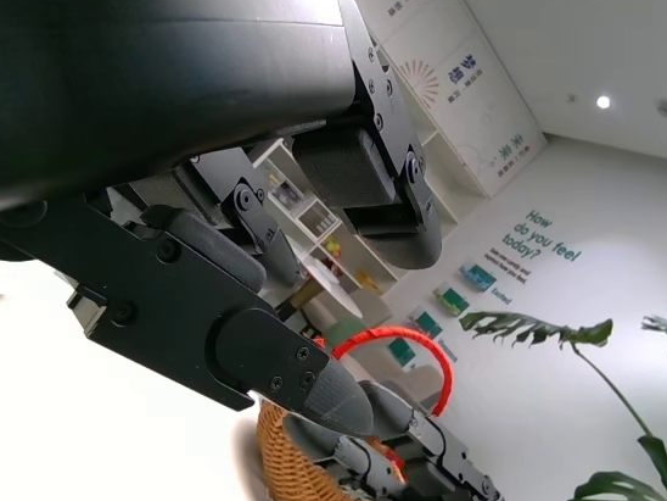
Tell me how far into the scene the point at (433, 79) sits, measured from the camera. [meters]

3.58m.

The point at (480, 456) or the point at (487, 216), farther from camera?

The point at (487, 216).

The point at (422, 3) — depth (meters)?

3.35m.

How far off is the point at (487, 216) from the point at (422, 3) (meters)?

1.71m.

the camera and the point at (571, 74) more than 5m apart? Reply YES or NO.

NO.

Where along the depth axis is the point at (464, 416), counting from the camera (meters)?

2.93m.

distance camera the point at (514, 254)
[meters]

3.49m.

